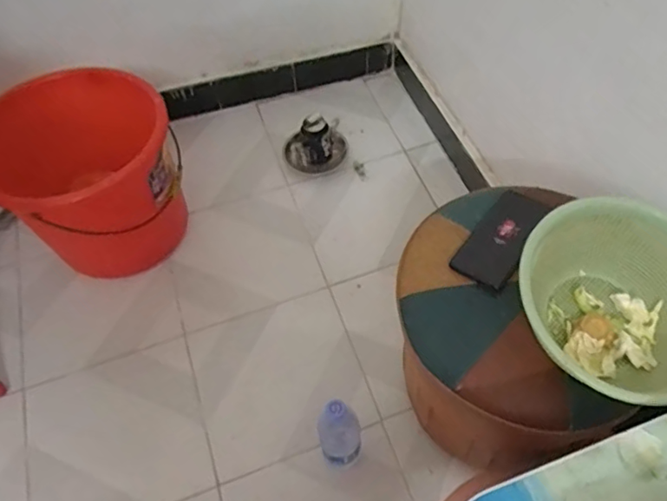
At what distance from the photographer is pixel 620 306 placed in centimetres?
64.2

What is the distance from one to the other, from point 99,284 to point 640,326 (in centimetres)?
100.8

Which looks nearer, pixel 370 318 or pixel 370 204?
pixel 370 318

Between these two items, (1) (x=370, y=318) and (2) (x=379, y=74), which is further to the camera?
(2) (x=379, y=74)

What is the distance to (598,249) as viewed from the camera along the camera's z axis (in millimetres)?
658

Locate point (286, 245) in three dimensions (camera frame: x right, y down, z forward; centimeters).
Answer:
(-10.1, -1.1, 121.3)

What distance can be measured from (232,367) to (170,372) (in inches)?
4.61

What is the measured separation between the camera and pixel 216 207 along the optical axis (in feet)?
4.30

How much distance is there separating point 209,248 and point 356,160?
0.41 metres

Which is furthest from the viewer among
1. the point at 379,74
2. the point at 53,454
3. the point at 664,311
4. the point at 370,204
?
the point at 379,74

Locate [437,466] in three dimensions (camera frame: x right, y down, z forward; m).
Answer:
(0.175, 0.363, 0.909)

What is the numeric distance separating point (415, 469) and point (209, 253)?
0.61 metres

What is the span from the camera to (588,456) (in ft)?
1.53

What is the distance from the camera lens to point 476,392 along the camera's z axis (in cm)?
63.6

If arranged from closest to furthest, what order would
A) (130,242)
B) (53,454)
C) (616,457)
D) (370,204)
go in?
(616,457) < (53,454) < (130,242) < (370,204)

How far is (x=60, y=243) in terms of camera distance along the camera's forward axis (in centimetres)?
100.0

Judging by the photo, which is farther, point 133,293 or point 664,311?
point 133,293

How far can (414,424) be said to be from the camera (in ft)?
3.13

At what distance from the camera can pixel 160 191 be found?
106.1cm

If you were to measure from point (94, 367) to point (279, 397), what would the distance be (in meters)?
0.36

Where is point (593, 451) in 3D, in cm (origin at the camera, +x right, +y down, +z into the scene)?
(23.0, 17.8, 46.8)

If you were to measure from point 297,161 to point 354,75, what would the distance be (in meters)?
0.36

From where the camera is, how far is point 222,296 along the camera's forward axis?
1143 mm
